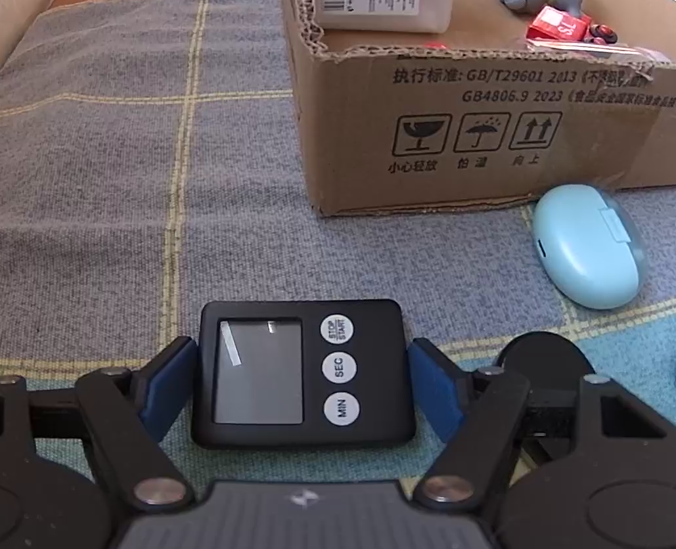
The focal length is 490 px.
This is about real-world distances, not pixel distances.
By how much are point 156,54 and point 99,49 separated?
0.04 meters

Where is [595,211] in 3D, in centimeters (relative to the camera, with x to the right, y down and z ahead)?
(10.9, -2.4, 18.5)

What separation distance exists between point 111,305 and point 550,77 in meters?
0.18

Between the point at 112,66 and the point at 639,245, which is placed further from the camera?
the point at 112,66

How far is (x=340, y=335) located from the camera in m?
0.15

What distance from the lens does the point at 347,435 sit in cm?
13.6

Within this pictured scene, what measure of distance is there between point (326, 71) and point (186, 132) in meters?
0.11

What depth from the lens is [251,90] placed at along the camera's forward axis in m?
0.25

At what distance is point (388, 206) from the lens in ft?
0.66

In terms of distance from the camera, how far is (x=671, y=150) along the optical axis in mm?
197

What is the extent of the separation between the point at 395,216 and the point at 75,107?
176 millimetres

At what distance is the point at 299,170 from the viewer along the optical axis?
21.4 cm

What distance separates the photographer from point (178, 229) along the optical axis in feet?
0.62

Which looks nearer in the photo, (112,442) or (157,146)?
(112,442)

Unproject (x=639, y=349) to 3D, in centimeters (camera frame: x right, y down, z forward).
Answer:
(12.6, 3.4, 17.5)

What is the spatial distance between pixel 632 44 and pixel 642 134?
16.0 cm

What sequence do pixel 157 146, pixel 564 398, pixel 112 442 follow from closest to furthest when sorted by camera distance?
pixel 112 442 → pixel 564 398 → pixel 157 146

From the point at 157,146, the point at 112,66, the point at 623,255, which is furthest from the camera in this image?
the point at 112,66

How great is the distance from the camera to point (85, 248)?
177mm

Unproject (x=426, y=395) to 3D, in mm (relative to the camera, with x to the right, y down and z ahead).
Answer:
(25, 34, 131)

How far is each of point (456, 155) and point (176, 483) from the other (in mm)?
154

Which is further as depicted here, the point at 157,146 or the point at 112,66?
the point at 112,66

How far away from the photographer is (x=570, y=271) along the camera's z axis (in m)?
0.18
